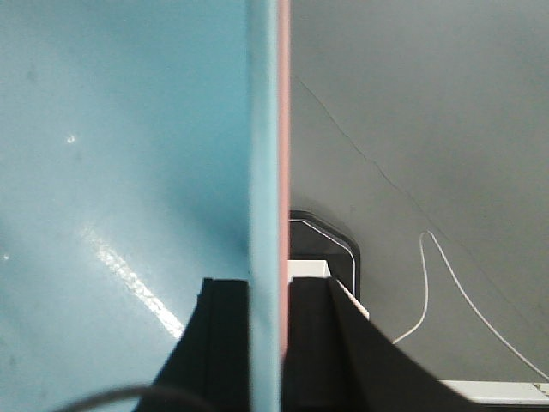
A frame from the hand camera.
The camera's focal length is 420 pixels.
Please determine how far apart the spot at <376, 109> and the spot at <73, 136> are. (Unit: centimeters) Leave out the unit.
90.5
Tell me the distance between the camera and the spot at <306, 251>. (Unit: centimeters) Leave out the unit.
121.9
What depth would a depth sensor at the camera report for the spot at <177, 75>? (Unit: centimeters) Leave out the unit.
17.6
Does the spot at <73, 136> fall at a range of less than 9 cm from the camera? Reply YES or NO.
NO
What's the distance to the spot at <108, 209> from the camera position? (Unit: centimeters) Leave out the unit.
19.1
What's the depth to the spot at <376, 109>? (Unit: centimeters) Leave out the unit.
101.2
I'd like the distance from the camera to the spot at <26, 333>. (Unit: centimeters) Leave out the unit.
20.0
